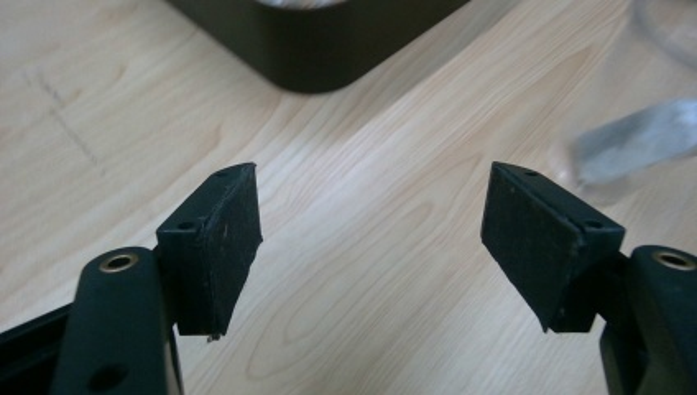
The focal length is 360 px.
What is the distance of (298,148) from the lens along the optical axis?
0.726 feet

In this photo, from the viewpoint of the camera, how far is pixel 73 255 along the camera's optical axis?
7.29 inches

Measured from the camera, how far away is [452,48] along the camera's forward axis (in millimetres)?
269

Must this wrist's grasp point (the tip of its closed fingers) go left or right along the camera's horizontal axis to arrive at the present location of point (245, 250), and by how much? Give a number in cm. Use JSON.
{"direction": "left", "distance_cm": 3.3}

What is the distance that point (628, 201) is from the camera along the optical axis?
0.204m

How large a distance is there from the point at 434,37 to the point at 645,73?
0.165 m

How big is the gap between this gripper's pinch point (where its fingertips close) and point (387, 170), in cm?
10.8

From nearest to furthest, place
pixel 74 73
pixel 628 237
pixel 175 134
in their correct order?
pixel 628 237 < pixel 175 134 < pixel 74 73

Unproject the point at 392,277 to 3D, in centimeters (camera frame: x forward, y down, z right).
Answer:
(18.2, 4.0, 2.2)

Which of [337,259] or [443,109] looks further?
[443,109]

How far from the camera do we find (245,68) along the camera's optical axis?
256mm

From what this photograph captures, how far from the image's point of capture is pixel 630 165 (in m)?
0.179

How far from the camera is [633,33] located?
0.457 ft

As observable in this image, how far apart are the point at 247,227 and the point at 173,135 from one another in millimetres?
158

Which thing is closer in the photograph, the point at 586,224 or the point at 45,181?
the point at 586,224

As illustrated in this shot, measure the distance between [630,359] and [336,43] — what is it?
0.200 m

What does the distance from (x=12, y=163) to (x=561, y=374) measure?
0.320m

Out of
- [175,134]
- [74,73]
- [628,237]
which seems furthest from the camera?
[74,73]

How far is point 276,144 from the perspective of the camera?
223mm

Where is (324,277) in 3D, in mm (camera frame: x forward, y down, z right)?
(181, 40, -12)

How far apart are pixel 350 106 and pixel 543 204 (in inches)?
6.87

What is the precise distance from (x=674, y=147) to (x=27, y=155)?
1.138ft

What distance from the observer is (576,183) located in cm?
20.5

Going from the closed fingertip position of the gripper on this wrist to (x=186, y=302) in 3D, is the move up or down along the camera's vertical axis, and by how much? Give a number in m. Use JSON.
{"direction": "down", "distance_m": 0.027}

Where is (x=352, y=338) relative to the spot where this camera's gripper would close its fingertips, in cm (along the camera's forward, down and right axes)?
(5.9, 7.0, -0.3)

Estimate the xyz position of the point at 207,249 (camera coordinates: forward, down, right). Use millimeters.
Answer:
(73, 11, -29)

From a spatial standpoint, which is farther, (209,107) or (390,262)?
(209,107)
